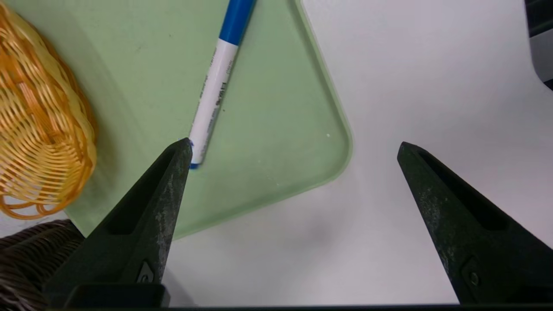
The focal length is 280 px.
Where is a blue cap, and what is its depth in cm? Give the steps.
Position in the image: (236, 20)
Edges: (225, 16), (246, 23)
Size in the image = sqrt((246 - 225)**2 + (23 - 16)**2) = 22 px
Real size ~ 1.5 cm
Depth = focal length * real size / size in the image = 280 * 1.5 / 22 = 19.1 cm
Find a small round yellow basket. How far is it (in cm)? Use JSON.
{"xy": [39, 130], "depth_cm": 22.3}
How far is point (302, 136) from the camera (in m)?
0.229
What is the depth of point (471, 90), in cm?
20.9
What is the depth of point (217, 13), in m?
0.201
